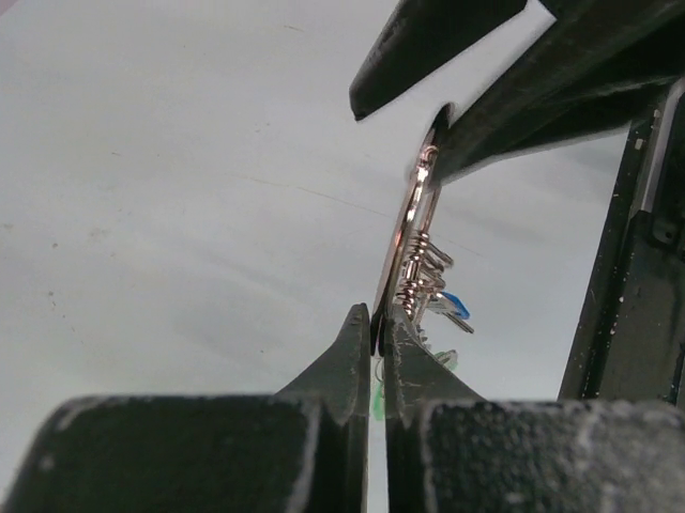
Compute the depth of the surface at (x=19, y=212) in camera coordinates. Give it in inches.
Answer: That's 17.9 inches.
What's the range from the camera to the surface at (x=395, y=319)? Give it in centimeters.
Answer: Estimated at 12.3 centimeters.
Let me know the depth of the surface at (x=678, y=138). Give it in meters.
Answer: It's 0.429 meters away.
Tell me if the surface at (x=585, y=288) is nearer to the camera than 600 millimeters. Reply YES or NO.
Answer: YES
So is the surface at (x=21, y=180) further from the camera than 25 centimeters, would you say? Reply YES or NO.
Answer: YES
